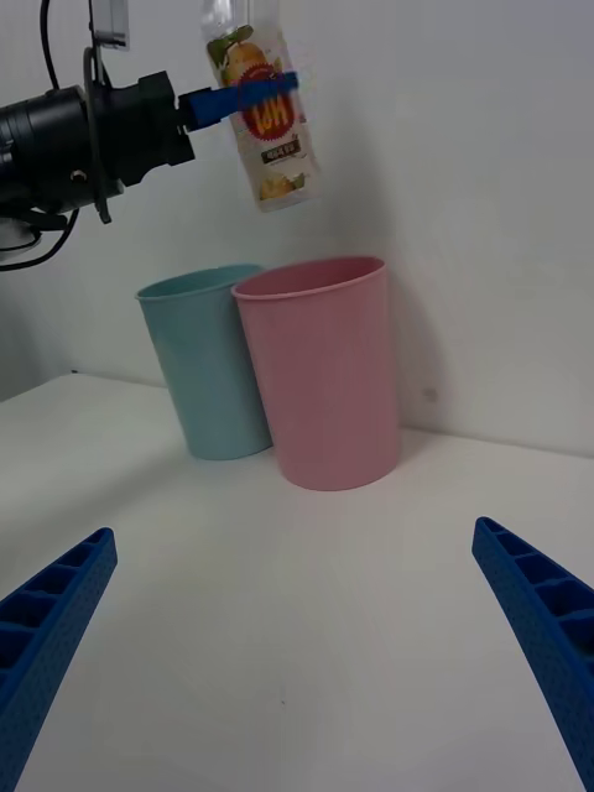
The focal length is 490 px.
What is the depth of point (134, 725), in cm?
33.1
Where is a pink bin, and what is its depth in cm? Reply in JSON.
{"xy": [329, 370], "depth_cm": 46.4}
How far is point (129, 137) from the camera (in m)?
0.33
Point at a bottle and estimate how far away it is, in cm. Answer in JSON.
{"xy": [266, 113], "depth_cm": 37.2}
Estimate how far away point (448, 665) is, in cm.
33.1
